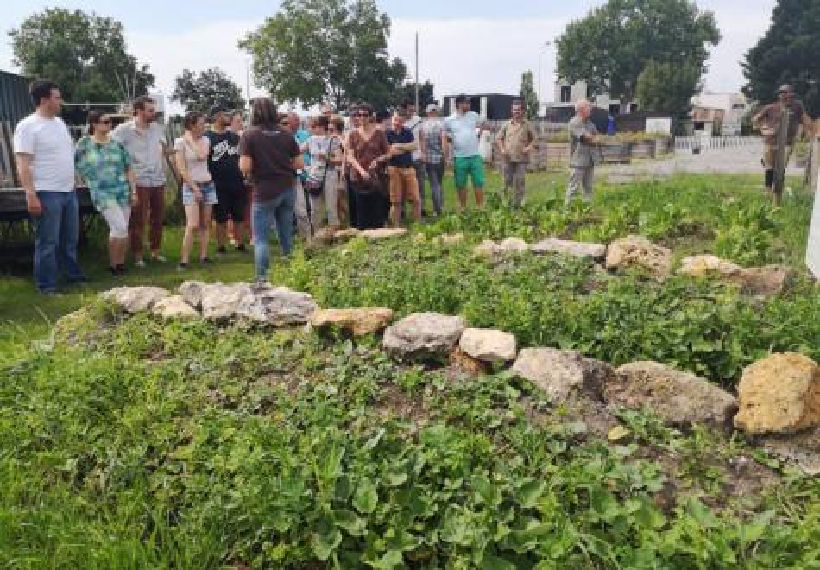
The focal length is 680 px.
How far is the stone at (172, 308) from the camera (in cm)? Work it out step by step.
Edges: (152, 312), (197, 311)
True span ≈ 29.9 cm
Span in pixels = √((197 - 152)² + (312 - 311)²) = 45 px
Depth = focal length · true span / span in pixels = 680 · 29.9 / 45 = 451.8 cm
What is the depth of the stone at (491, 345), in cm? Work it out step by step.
Edges: (459, 339), (517, 351)
True span ≈ 30.0 cm
Span in pixels = √((517 - 459)² + (351 - 339)²) = 59 px
Depth = focal length · true span / span in pixels = 680 · 30.0 / 59 = 345.8 cm
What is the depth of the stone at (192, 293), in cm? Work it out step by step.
Edges: (202, 281), (197, 309)
True span ≈ 20.1 cm
Span in pixels = √((202 - 197)² + (309 - 281)²) = 28 px
Depth = focal length · true span / span in pixels = 680 · 20.1 / 28 = 488.1 cm
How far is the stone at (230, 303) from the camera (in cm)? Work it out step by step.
Edges: (201, 293), (252, 293)
True span ≈ 33.1 cm
Span in pixels = 252 - 201 = 51 px
Depth = focal length · true span / span in pixels = 680 · 33.1 / 51 = 441.3 cm
